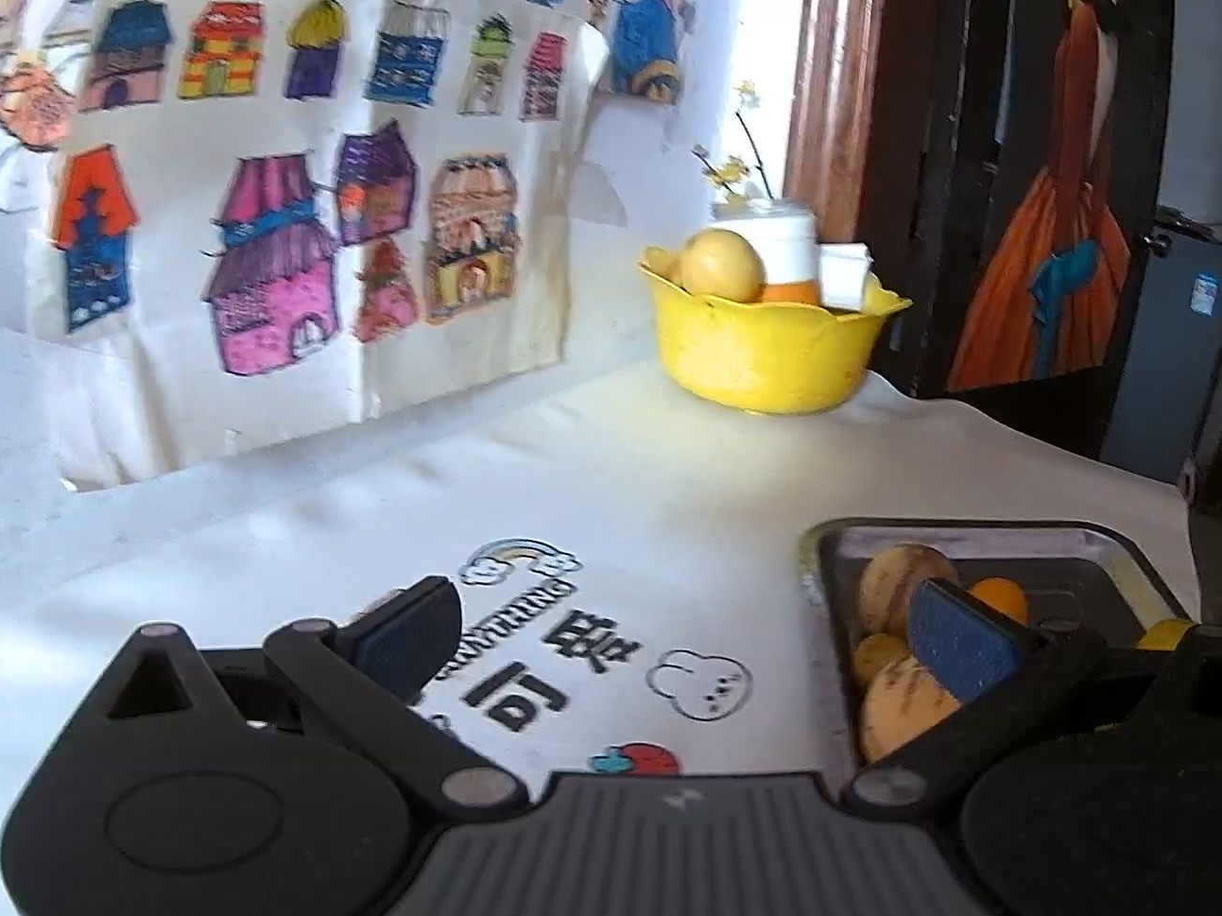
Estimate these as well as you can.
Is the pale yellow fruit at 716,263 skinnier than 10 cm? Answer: Yes
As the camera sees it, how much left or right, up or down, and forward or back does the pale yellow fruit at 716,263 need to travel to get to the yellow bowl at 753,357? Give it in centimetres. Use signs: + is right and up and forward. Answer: [2.7, -6.1, 3.0]
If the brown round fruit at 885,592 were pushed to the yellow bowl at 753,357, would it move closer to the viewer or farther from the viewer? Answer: farther
